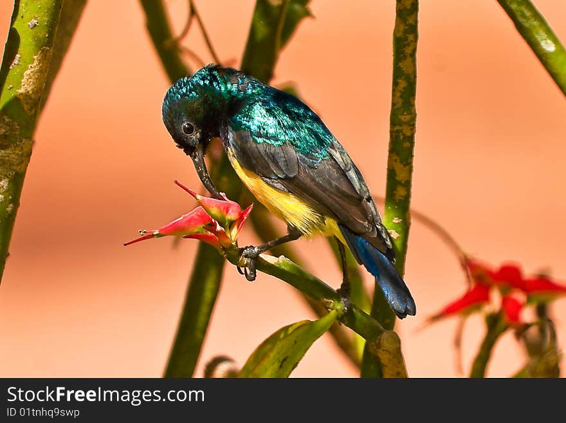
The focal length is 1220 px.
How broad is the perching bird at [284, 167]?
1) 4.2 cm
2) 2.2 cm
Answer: 1)
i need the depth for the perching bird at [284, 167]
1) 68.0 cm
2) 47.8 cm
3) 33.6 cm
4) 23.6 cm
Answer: 3)
